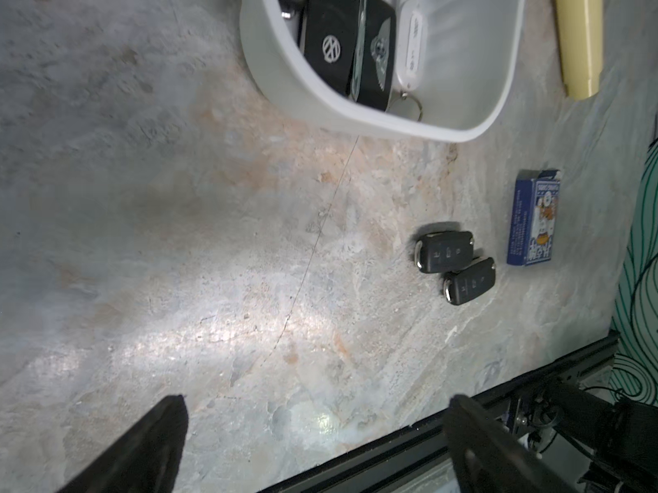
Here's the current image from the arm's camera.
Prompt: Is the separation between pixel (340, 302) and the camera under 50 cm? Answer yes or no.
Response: yes

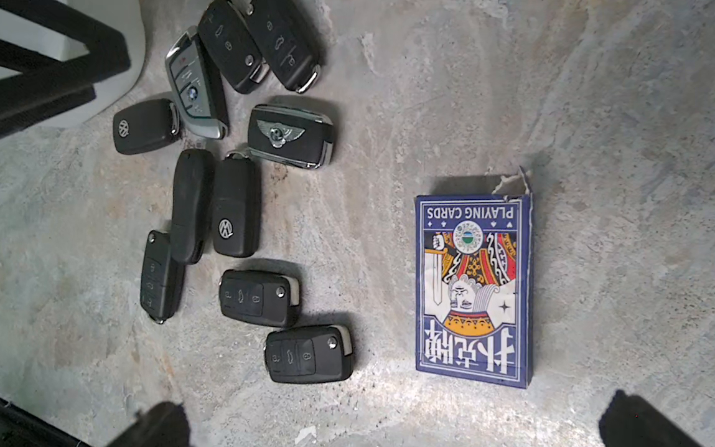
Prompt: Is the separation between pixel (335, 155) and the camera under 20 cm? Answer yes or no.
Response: no

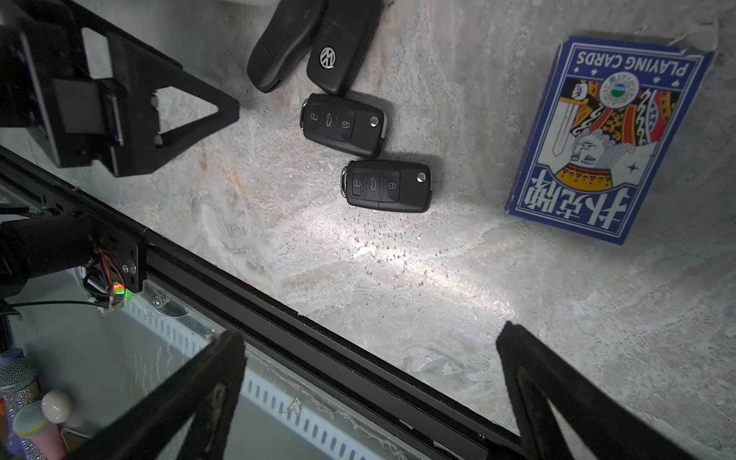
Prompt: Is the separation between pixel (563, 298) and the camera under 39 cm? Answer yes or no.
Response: yes

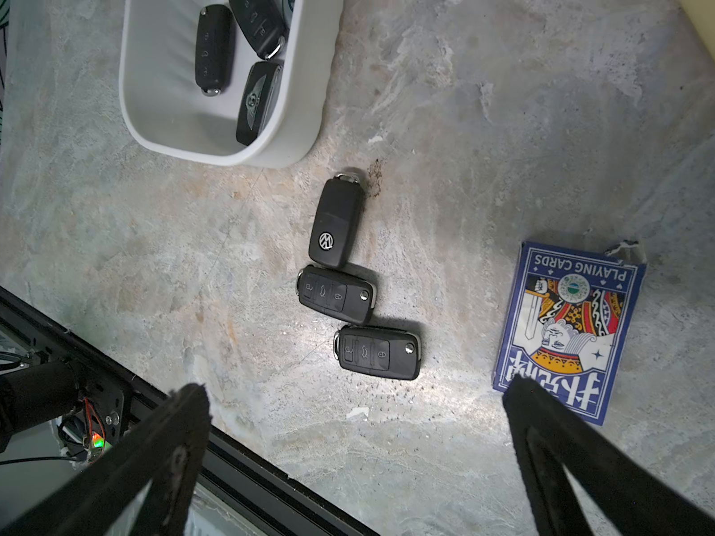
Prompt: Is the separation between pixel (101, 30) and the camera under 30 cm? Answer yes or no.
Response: no

